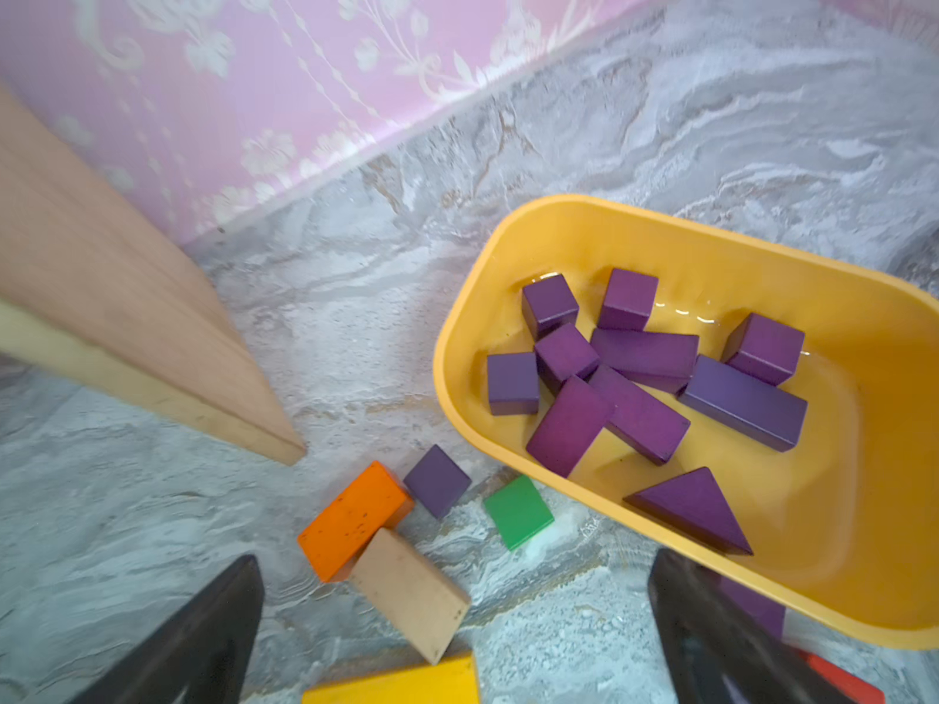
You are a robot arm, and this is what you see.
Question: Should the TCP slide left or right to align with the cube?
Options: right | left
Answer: left

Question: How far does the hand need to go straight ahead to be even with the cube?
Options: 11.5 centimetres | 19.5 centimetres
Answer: 11.5 centimetres

